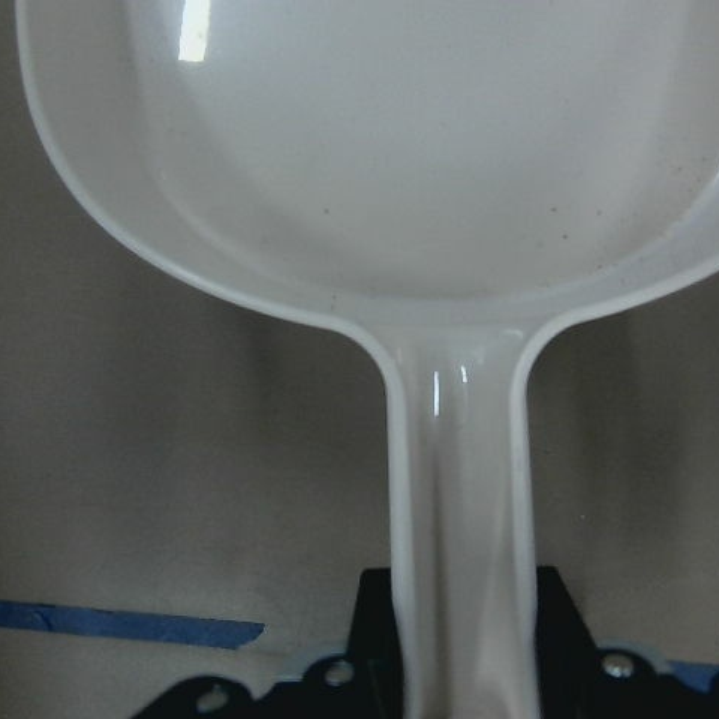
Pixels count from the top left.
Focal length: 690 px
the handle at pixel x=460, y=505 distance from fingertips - 31 millimetres
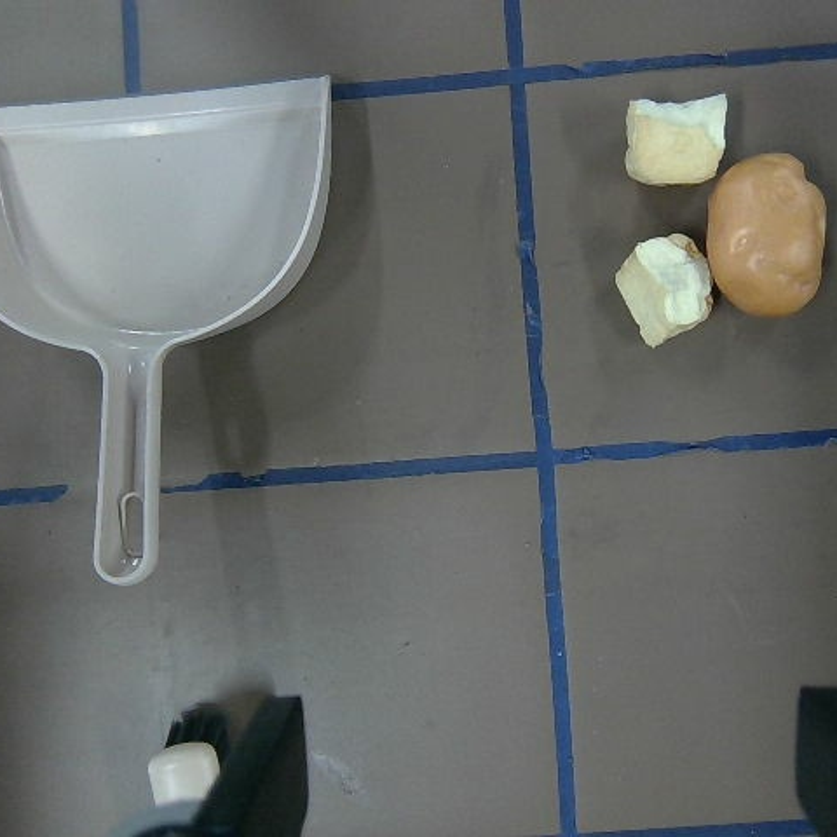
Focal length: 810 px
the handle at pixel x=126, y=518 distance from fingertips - 347 millimetres
